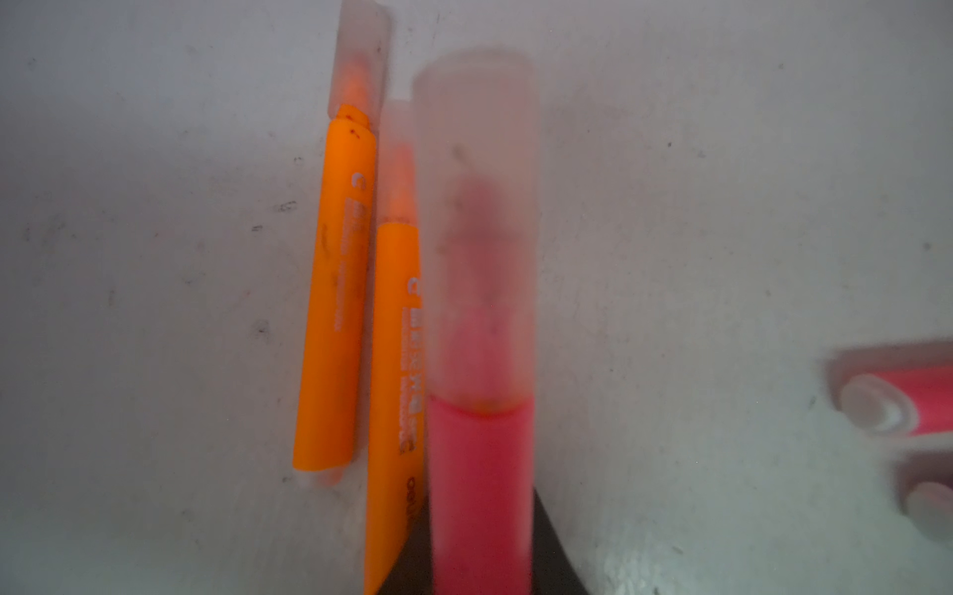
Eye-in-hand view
To back the gripper away from the translucent cap at pixel <362, 28> along the image's horizontal axis, should it move left or right?
right

From the orange pen at pixel <339, 271>, is the gripper toward the left or right edge of the image?
right

Using the orange pen at pixel <339, 271> as the anchor, which vertical direction in the image is the translucent cap at pixel <362, 28>? Answer up or down.
up

